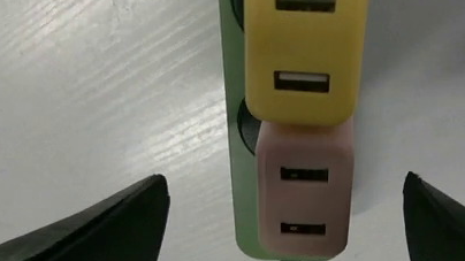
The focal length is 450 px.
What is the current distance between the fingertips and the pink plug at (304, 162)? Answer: 37 millimetres
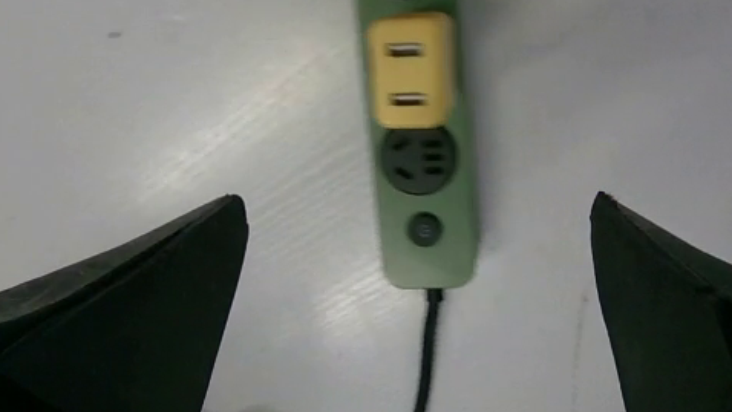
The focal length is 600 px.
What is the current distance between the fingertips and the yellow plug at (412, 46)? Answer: 86 millimetres
